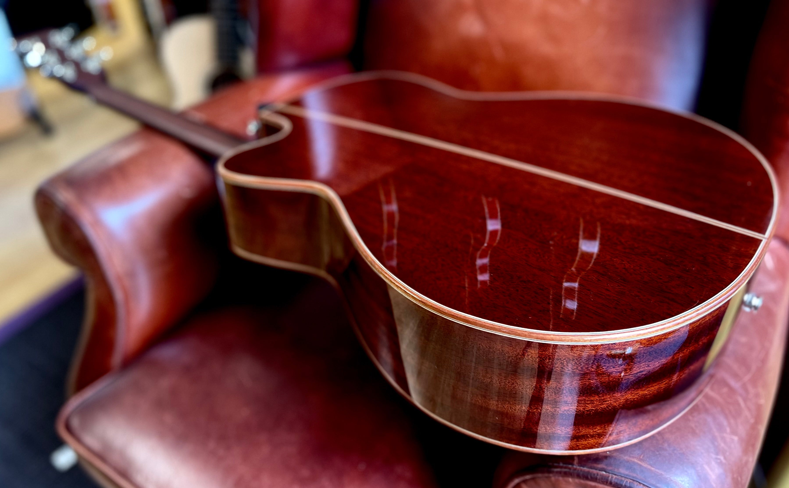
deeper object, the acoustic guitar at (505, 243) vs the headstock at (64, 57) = The headstock
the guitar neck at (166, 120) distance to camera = 996 millimetres
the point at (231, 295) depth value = 1038 millimetres
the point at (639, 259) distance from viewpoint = 637 millimetres
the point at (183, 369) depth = 904 millimetres
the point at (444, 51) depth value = 1115 millimetres
